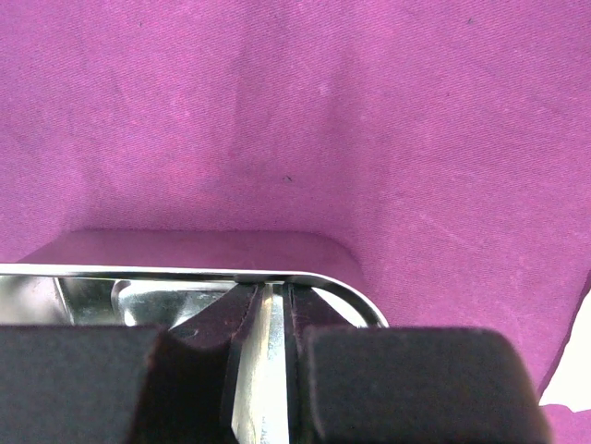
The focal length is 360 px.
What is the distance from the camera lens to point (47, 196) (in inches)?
6.06

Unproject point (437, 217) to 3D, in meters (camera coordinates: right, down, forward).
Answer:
(0.056, -0.001, 0.138)

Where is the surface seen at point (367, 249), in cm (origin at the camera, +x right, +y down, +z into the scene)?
(3.0, 1.2, 14.7)

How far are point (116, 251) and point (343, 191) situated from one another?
0.086m

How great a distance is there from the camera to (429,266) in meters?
0.147

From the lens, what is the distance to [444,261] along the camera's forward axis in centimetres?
14.5

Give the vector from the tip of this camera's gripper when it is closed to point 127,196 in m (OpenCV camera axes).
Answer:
(-0.063, -0.029, 0.000)

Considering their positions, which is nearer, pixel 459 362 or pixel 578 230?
pixel 459 362

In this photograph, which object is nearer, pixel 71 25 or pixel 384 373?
pixel 384 373

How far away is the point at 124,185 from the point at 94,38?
0.179 ft

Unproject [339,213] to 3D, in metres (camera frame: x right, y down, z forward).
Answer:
(0.018, -0.003, 0.142)

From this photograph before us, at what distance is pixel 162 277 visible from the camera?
4.40 inches

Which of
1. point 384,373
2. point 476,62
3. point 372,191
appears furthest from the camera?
point 372,191

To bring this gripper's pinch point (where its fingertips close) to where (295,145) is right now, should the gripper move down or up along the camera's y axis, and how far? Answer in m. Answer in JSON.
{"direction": "up", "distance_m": 0.047}

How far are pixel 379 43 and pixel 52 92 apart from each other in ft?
0.401

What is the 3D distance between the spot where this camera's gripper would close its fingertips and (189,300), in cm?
4.5

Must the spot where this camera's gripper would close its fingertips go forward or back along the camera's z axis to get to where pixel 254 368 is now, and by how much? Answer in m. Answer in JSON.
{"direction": "back", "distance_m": 0.051}

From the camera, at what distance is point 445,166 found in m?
0.130

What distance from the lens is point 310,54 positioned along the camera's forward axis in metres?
0.121

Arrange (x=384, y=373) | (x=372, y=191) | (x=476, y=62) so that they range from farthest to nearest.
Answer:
(x=372, y=191), (x=476, y=62), (x=384, y=373)

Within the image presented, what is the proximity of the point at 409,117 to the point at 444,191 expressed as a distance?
0.031 meters

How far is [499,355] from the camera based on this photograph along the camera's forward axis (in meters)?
0.032

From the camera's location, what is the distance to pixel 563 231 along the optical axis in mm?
135

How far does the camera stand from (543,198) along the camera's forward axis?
0.429 ft

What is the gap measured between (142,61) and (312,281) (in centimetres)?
9.8

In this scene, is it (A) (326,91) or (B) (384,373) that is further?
(A) (326,91)
